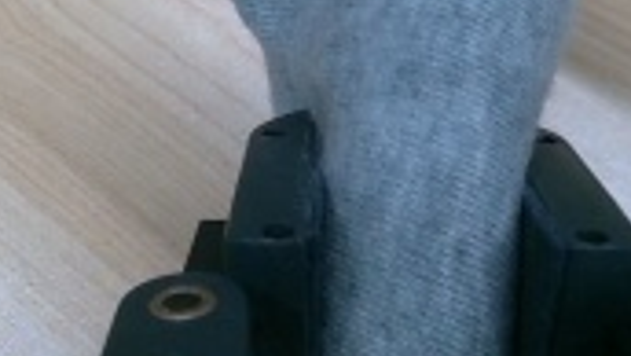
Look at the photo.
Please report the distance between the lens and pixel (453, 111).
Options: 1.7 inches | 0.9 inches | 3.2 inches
3.2 inches
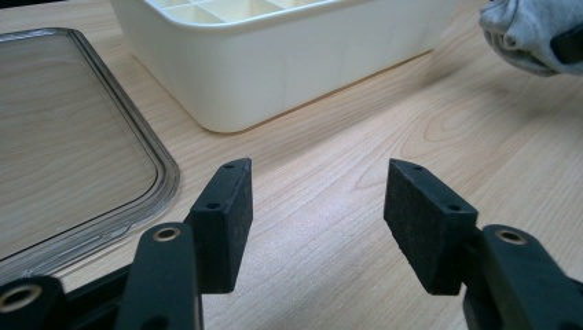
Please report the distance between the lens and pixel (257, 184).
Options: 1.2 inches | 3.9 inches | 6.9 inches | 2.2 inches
6.9 inches
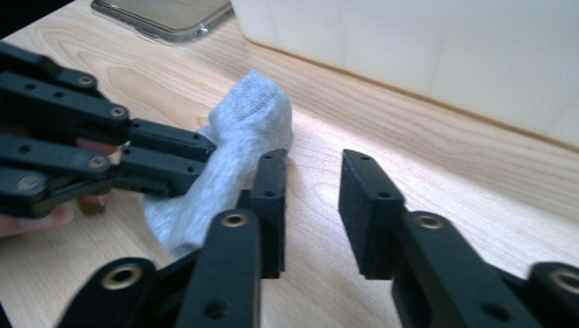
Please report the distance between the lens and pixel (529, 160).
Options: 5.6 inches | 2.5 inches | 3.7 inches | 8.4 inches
5.6 inches
